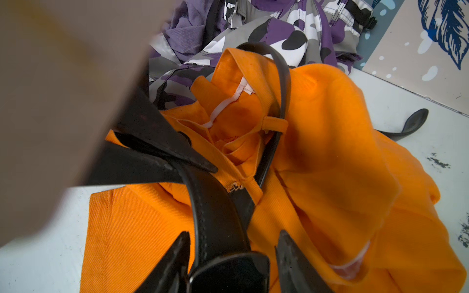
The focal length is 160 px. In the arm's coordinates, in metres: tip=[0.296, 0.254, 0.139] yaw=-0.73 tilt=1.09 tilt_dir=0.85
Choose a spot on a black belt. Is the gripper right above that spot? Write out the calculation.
Black belt: at (215, 215)
Where the gripper would land: (234, 238)
Offset right in the image ≈ -0.010 m
Offset up in the image ≈ 0.007 m
Image right, in the arm's axes = (cos(yaw), sin(yaw)) = (cos(-0.73), sin(-0.73)) = (0.745, -0.667)
Image up, in the arm's axes = (-sin(yaw), cos(yaw)) = (0.667, 0.745)
Move = offset right × image right + offset up × image up = -0.010 × (0.745, -0.667) + 0.007 × (0.667, 0.745) = (-0.003, 0.012) m
Target = tip + move = (0.296, 0.254) + (-0.003, 0.012) = (0.293, 0.266) m
Length of the move = √((-0.003)² + 0.012²) = 0.012 m
Lined up (within 0.02 m)? 0.012 < 0.02, so yes
